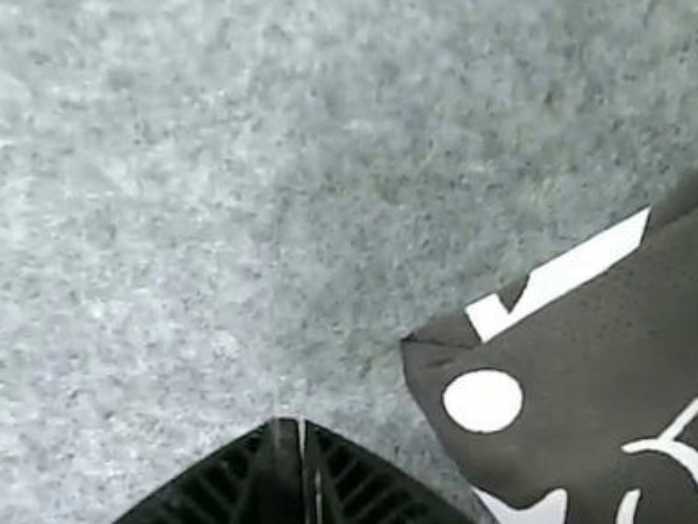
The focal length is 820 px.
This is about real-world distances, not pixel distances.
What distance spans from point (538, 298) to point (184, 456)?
62 mm

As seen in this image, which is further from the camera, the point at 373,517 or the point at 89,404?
the point at 89,404

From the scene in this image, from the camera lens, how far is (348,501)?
0.104m

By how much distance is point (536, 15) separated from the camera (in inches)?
4.70

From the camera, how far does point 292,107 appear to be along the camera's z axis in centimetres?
12.0

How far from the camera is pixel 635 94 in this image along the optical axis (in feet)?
0.401

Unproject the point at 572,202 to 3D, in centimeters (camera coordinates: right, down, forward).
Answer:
(3.4, -0.9, 12.5)

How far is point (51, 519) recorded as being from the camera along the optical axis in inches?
5.21

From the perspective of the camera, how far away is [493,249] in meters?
0.125

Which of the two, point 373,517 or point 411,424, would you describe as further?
point 411,424

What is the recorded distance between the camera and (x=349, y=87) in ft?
0.393

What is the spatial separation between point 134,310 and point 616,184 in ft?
0.248

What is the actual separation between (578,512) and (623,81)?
0.214 feet

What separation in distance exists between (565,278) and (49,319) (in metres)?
0.079

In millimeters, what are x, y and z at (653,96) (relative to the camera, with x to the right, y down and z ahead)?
(44, -24, 122)

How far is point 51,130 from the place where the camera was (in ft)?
0.394

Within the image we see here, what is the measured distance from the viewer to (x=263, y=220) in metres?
0.123

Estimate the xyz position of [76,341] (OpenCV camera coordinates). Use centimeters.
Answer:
(-4.3, 1.2, 12.6)

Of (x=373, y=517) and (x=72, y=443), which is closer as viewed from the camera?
(x=373, y=517)

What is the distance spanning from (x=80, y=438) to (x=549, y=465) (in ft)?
0.244
